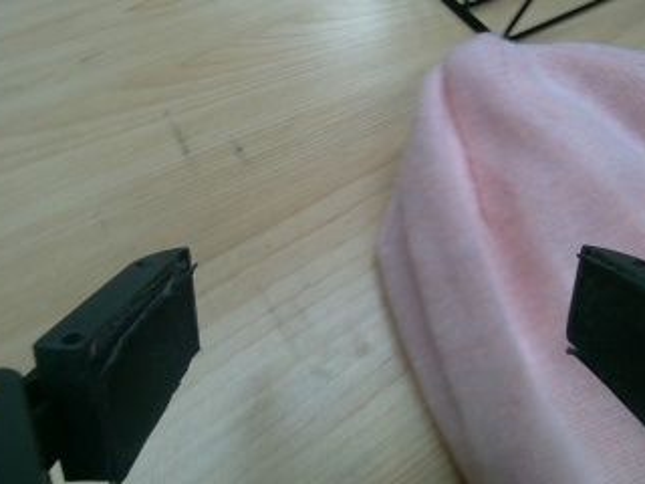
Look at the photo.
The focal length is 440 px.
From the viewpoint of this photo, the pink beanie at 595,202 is 7 inches away.
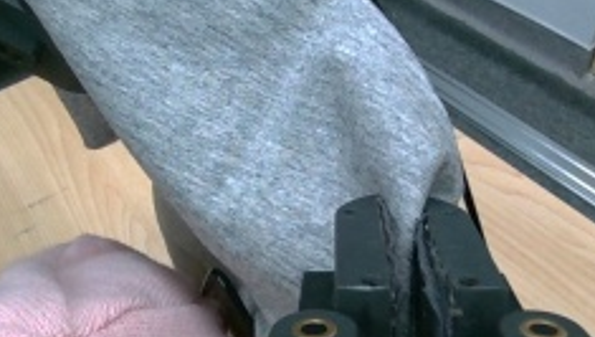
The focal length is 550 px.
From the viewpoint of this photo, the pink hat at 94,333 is 5 inches away.
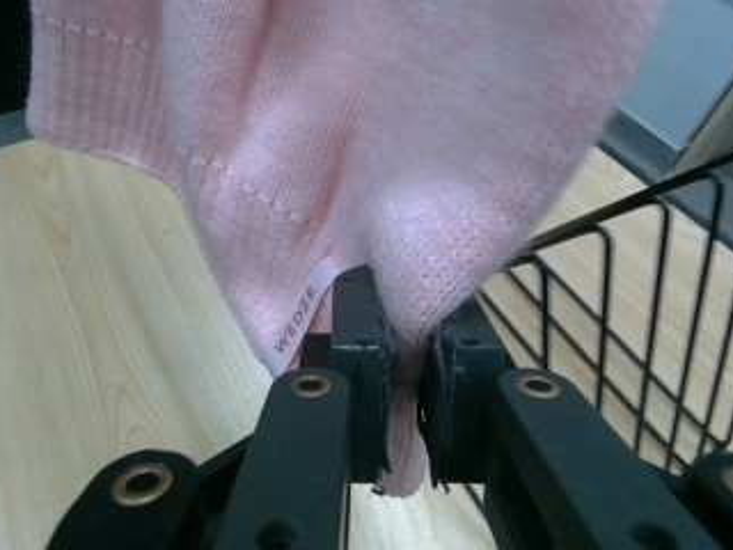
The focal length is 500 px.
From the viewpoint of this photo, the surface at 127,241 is 15 inches away.
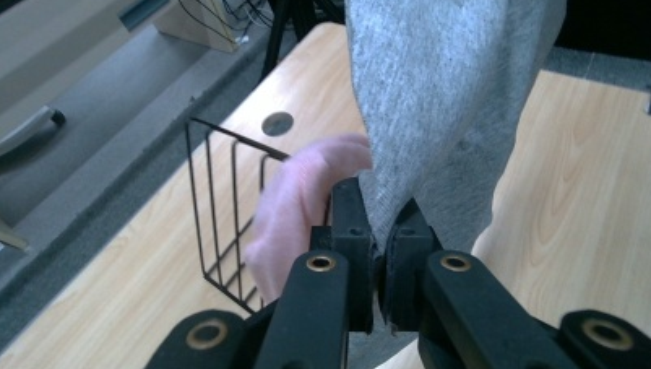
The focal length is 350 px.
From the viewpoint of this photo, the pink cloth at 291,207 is 9 inches away.
